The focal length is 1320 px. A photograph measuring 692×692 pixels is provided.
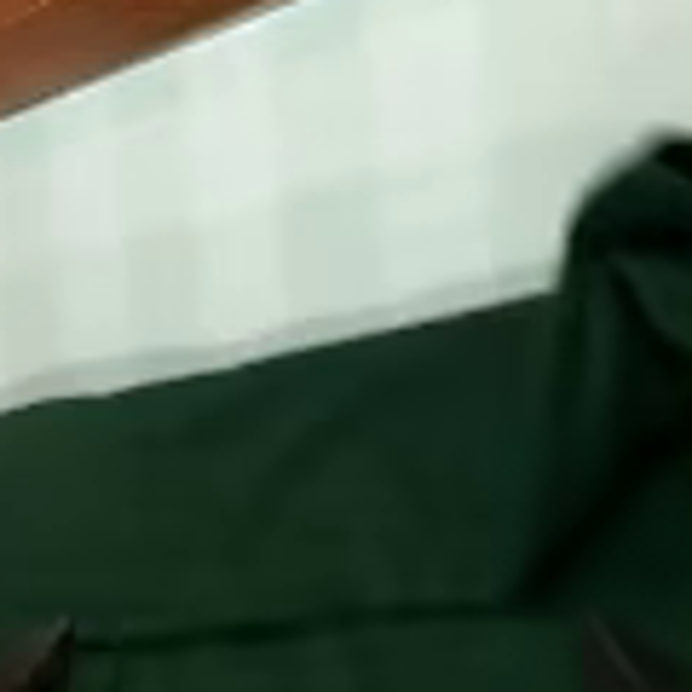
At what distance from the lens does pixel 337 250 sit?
1.309 feet

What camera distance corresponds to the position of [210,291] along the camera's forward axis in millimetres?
438

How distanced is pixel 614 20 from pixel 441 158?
6.2 cm

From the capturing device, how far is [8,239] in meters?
0.517

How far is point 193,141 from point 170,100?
1.9 cm

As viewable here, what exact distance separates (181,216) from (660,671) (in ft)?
0.990

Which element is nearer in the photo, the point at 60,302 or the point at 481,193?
the point at 481,193

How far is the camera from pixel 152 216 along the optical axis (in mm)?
456

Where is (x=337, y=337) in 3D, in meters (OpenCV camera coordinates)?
(-0.003, -0.003, 0.401)

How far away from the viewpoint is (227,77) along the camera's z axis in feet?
1.413

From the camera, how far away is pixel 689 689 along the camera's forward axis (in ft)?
0.547

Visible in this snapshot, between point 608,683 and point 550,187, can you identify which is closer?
point 608,683

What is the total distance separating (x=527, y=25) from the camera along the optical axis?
353 millimetres

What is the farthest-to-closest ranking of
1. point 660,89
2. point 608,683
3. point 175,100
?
point 175,100
point 660,89
point 608,683

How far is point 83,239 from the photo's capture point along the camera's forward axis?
483 millimetres

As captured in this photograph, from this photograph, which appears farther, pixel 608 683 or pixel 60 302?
pixel 60 302

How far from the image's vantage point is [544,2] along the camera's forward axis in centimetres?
34.9

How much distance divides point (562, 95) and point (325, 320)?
103 millimetres

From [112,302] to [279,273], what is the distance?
0.280ft

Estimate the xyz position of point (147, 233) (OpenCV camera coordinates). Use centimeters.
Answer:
(-6.9, -3.9, 45.9)

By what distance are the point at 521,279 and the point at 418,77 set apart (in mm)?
67

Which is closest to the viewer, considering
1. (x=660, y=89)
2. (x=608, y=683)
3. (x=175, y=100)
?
(x=608, y=683)

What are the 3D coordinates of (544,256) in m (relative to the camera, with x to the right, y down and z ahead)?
(0.052, -0.023, 0.350)
